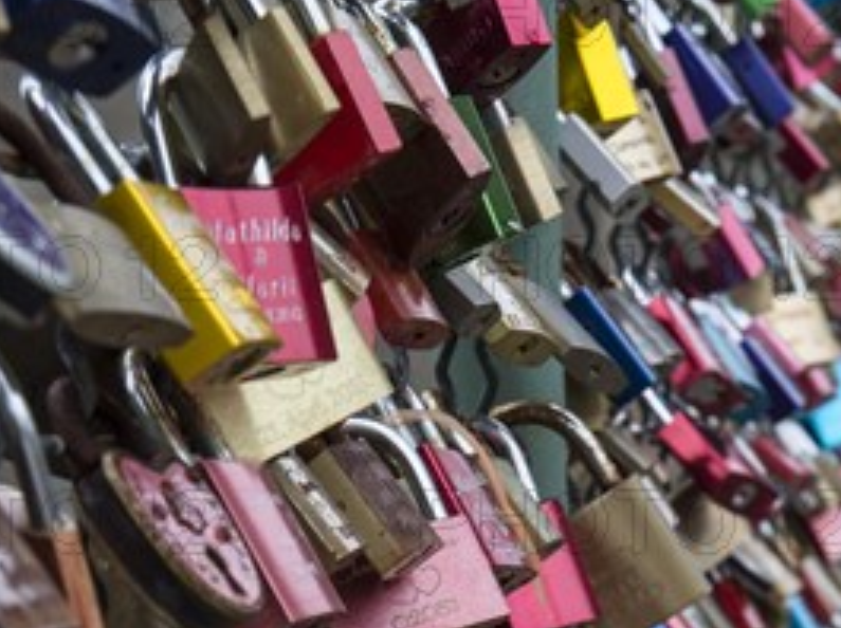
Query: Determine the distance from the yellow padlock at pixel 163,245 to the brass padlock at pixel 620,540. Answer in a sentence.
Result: Between the yellow padlock at pixel 163,245 and the brass padlock at pixel 620,540, the distance is 34 cm.
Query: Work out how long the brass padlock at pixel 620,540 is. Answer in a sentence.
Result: The true length of the brass padlock at pixel 620,540, not its pixel size, is 6 cm.
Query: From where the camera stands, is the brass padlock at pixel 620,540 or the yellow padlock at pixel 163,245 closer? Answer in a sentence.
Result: Of the brass padlock at pixel 620,540 and the yellow padlock at pixel 163,245, the one in front from the camera's view is the yellow padlock.
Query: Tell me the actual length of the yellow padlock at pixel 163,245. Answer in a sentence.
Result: The longest side of the yellow padlock at pixel 163,245 is approximately 7 cm.
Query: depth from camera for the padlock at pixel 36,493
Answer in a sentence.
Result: In this image, the depth of the padlock at pixel 36,493 is roughly 87 cm.
